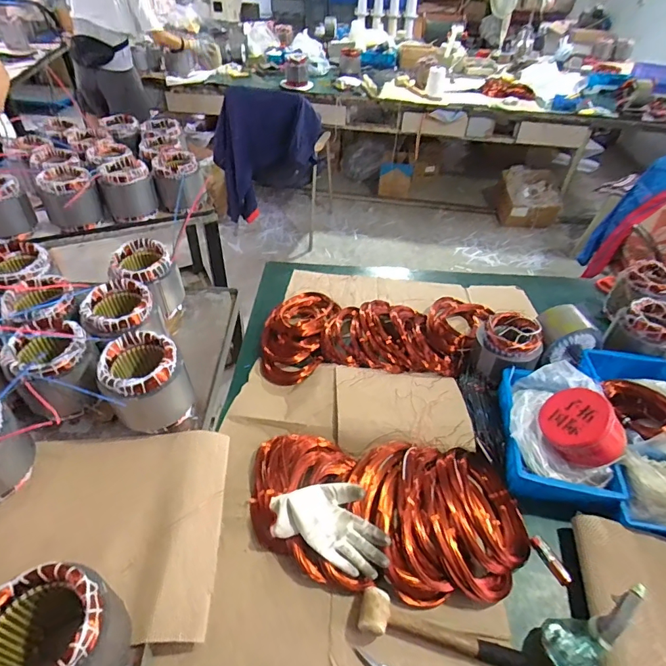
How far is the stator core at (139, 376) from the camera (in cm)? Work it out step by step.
Edges: (145, 330), (145, 434)
Physical size: about 20.3 cm
Size in pixels = 434 - 330 = 104 px
Focal length: about 430 px
Depth = focal length * physical size / size in pixels = 430 * 20.3 / 104 = 83.9 cm
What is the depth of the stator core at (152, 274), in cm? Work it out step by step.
Edges: (115, 250), (184, 301)
Physical size: about 21.4 cm
Size in pixels = sqrt((184 - 115)^2 + (301 - 250)^2) = 86 px
Depth = focal length * physical size / size in pixels = 430 * 21.4 / 86 = 107.0 cm
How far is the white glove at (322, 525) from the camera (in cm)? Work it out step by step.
Edges: (269, 503), (389, 564)
Physical size: about 23.3 cm
Size in pixels = sqrt((389 - 269)^2 + (564 - 503)^2) = 135 px
Depth = focal length * physical size / size in pixels = 430 * 23.3 / 135 = 74.2 cm
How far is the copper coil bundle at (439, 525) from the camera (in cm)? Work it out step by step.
Edges: (353, 511), (520, 512)
Physical size: about 30.7 cm
Size in pixels = sqrt((520 - 353)^2 + (512 - 511)^2) = 167 px
Depth = focal length * physical size / size in pixels = 430 * 30.7 / 167 = 79.0 cm
